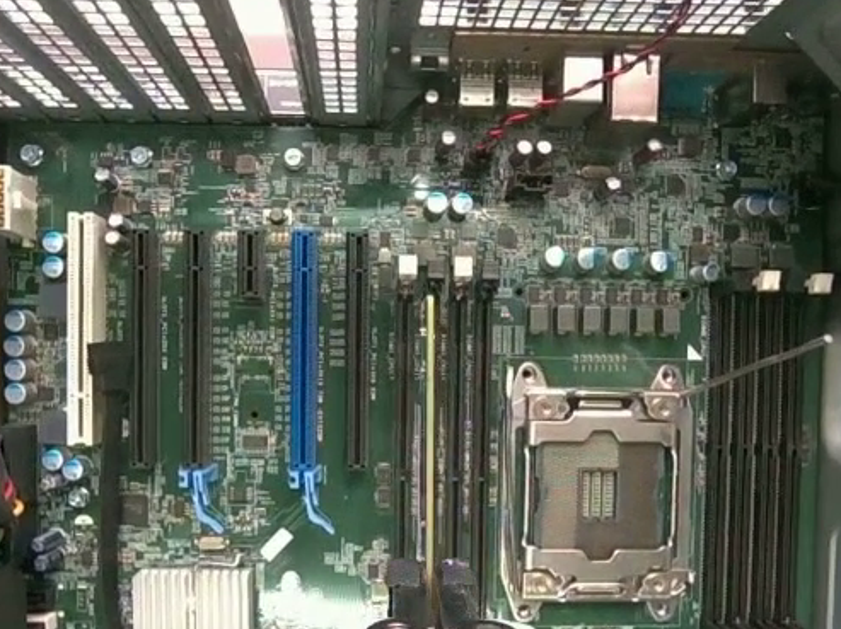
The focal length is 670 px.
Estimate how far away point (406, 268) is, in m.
0.244
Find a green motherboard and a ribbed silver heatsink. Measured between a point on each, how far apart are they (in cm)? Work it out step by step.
Green motherboard: pixel (266, 450), depth ≈ 26.3 cm
Ribbed silver heatsink: pixel (198, 616), depth ≈ 25.8 cm
Offset in the image plane ≈ 6.8 cm
Depth offset = 26.3 - 25.8 = 0.5 cm
Distance = sqrt(offset in the image plane^2 + depth offset^2) = sqrt(6.8^2 + 0.5^2) = 6.8 cm
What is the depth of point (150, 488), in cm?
26.3
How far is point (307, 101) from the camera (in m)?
0.237
